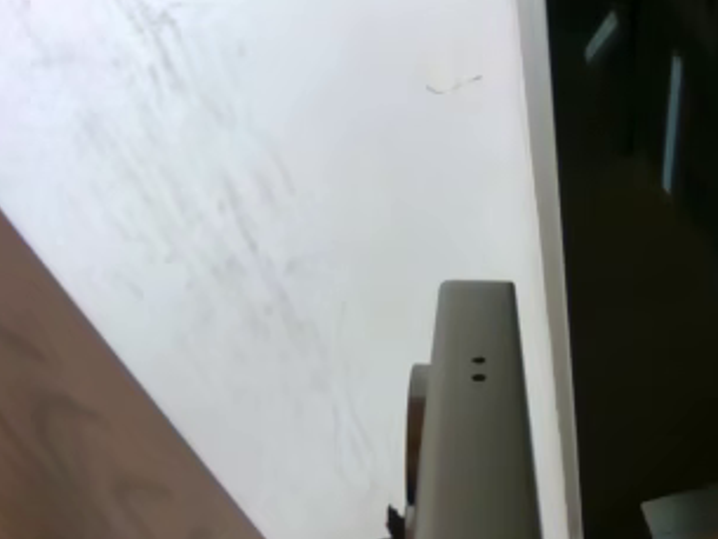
Between the spot at pixel (639, 413) and the spot at pixel (457, 495), what's closest to the camera? The spot at pixel (457, 495)
Between the spot at pixel (674, 431) and the spot at pixel (356, 149), what's closest to the camera? The spot at pixel (356, 149)
Between the spot at pixel (384, 424) and the spot at pixel (300, 276), what's closest to the camera? The spot at pixel (300, 276)
What's the camera's distance to the spot at pixel (173, 276)? (Unit: metres) 0.608 m
